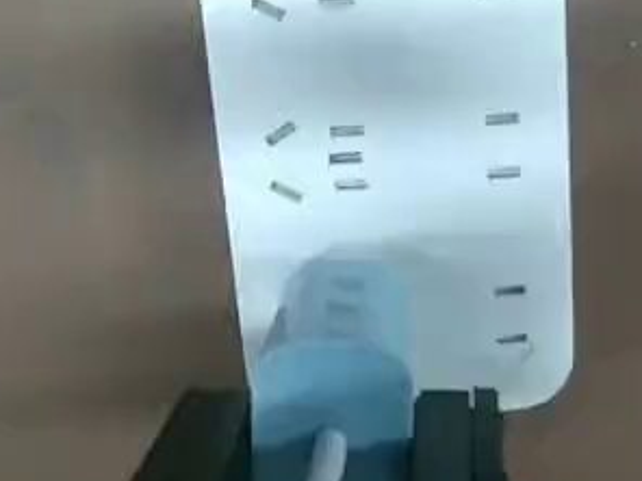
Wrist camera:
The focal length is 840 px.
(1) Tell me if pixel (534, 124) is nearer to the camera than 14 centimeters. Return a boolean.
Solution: False
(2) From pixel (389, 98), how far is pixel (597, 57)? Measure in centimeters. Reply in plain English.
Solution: The distance from pixel (389, 98) to pixel (597, 57) is 5.8 centimeters.
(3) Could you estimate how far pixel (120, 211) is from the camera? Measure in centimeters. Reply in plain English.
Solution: From where the picture was taken, pixel (120, 211) is about 22.0 centimeters away.
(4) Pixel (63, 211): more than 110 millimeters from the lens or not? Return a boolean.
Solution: True
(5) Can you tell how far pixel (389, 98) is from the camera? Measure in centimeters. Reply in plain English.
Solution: The camera is separated from pixel (389, 98) by 18.5 centimeters.
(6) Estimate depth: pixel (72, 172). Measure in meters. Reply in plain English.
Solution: The distance between the lens and pixel (72, 172) is 0.218 meters.
